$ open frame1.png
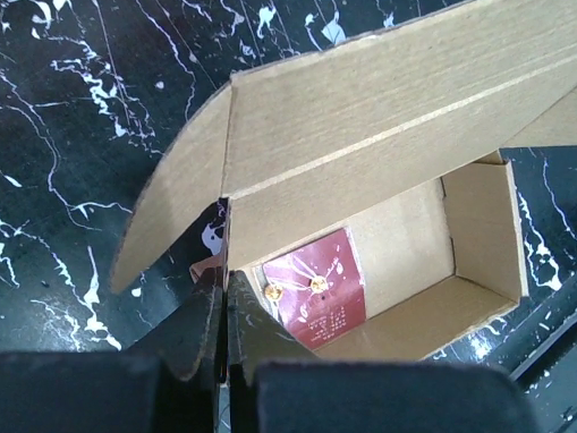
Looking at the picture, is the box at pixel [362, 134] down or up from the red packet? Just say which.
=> up
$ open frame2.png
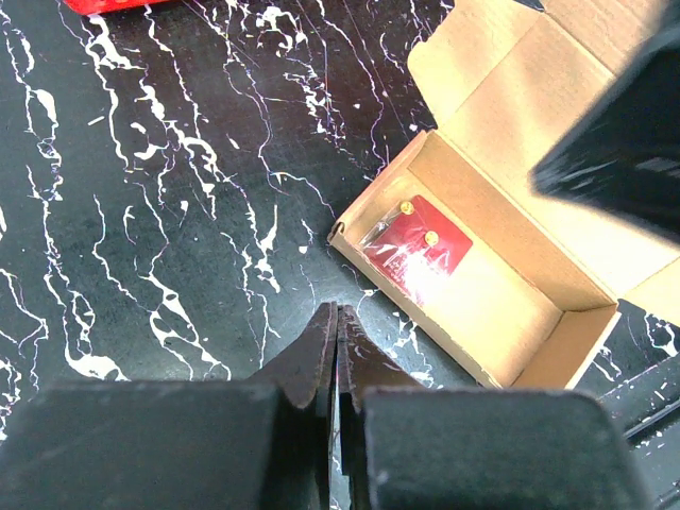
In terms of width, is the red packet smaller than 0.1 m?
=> Yes
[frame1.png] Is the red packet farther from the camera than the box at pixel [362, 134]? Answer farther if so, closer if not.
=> farther
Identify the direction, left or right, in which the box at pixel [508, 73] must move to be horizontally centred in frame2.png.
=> left
